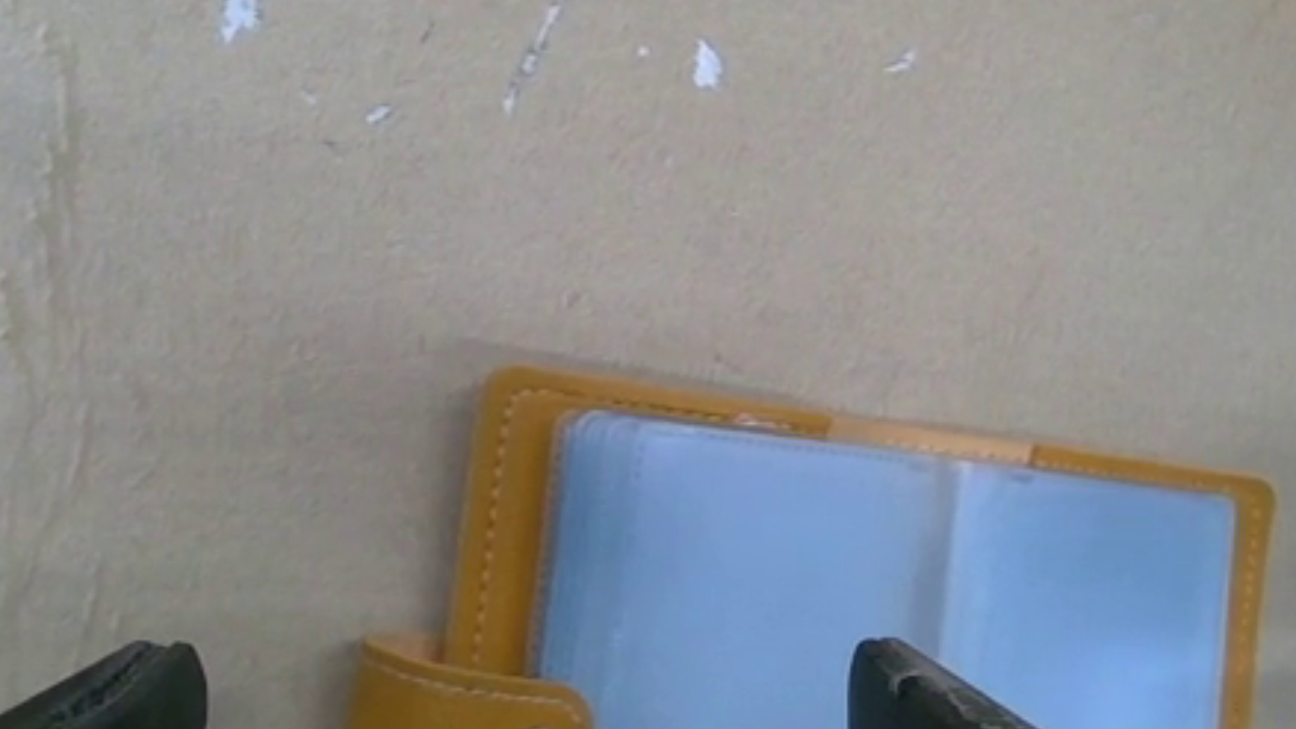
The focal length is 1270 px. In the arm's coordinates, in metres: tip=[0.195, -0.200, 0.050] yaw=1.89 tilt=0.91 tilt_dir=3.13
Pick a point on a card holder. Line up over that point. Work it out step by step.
Card holder: at (450, 703)
Going straight down, the gripper lands at: (447, 640)
Gap right in the image ~ -0.003 m
Gap up in the image ~ -0.006 m
Image right, in the arm's axes = (cos(yaw), sin(yaw)) = (cos(1.89), sin(1.89)) = (-0.314, 0.949)
Image up, in the arm's axes = (-sin(yaw), cos(yaw)) = (-0.949, -0.314)
Move = gap right * image right + gap up * image up = -0.003 * (-0.314, 0.949) + (-0.006) * (-0.949, -0.314) = (0.007, -0.001) m
Target = tip + move = (0.195, -0.200) + (0.007, -0.001) = (0.202, -0.201) m
Distance to move = sqrt(0.007**2 + (-0.001)**2) = 0.007 m
Lined up before moving (within 0.02 m)? 0.007 < 0.02, so yes
